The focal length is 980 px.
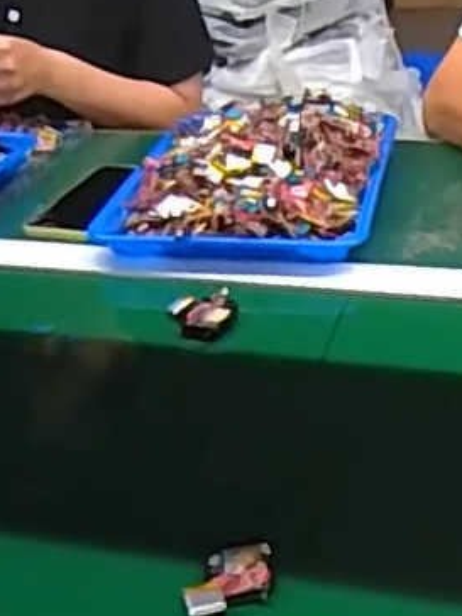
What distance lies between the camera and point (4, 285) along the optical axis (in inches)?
34.60

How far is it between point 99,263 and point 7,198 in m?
0.177

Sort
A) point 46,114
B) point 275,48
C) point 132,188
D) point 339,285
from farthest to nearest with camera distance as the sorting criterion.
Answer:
point 275,48 → point 46,114 → point 132,188 → point 339,285

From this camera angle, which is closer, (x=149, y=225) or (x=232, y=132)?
(x=149, y=225)

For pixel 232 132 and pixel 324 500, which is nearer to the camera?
pixel 324 500

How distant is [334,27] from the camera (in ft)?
5.416

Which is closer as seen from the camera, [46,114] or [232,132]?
[232,132]

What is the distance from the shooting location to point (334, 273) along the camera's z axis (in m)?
0.795

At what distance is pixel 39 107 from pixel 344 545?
64.9 centimetres

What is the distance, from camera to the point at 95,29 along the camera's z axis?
114.9 cm

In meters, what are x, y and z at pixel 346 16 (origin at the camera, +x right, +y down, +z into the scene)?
(0.199, -0.507, 1.663)

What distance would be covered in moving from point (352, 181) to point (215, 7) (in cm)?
80.1

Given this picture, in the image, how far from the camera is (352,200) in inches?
33.26

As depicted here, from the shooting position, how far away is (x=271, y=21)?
1.560 m

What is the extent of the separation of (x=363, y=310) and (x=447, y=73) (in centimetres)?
37.3

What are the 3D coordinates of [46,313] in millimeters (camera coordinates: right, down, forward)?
(-161, 4, 870)

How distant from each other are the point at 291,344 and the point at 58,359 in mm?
594

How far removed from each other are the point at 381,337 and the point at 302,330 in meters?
0.059

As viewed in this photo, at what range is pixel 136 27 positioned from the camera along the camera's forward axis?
115.2 centimetres

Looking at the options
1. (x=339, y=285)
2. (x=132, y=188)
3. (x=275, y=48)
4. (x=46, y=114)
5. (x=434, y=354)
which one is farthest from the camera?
(x=275, y=48)

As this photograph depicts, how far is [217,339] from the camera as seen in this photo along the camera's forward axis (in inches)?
28.92

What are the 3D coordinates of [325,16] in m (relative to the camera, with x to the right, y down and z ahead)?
(0.160, -0.496, 1.631)

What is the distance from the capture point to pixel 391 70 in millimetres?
1793
